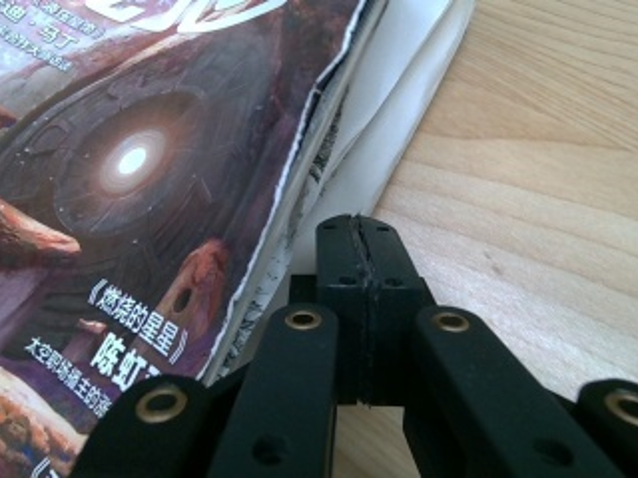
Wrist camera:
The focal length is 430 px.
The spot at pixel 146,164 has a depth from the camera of 121 mm.
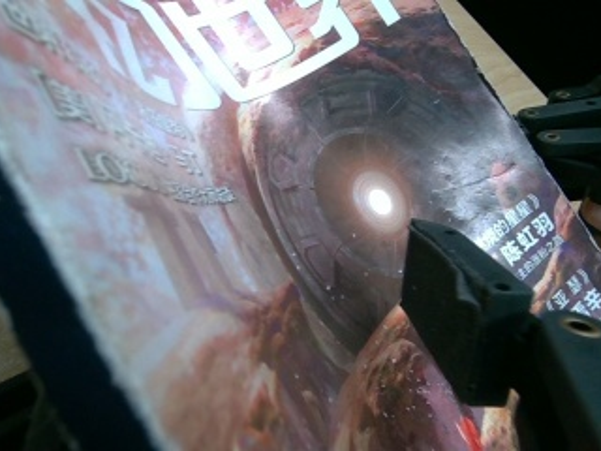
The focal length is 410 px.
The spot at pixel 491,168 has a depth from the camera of 139 mm.
